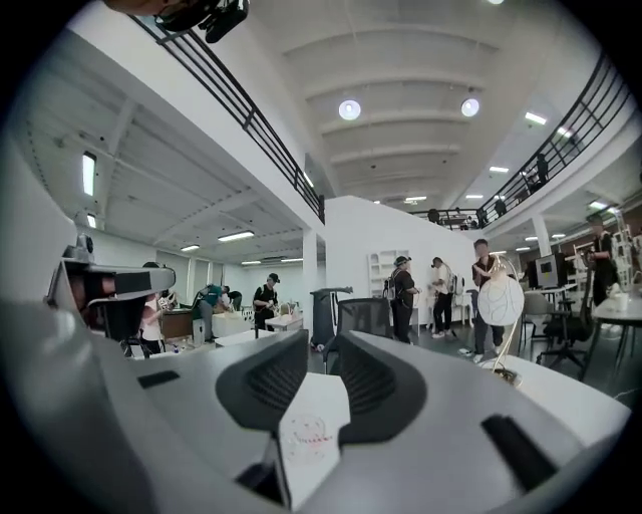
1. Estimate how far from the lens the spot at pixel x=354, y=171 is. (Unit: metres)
About 6.488 m from the camera.
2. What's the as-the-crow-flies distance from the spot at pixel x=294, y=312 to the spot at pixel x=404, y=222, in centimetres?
Somewhere around 355.9 cm.
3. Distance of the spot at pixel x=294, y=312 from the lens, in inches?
I'd say 125.0 in.
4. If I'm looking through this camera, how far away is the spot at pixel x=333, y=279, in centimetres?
396.9 cm from the camera.
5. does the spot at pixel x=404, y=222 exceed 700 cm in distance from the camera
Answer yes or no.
no
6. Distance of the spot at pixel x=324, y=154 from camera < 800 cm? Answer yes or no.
yes
